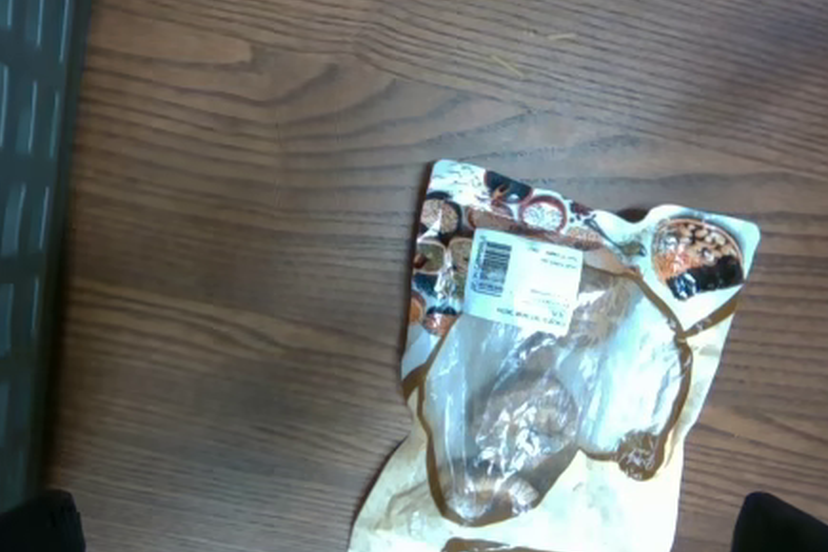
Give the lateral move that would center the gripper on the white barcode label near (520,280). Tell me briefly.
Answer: Just about 54 mm right.
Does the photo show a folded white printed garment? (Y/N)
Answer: N
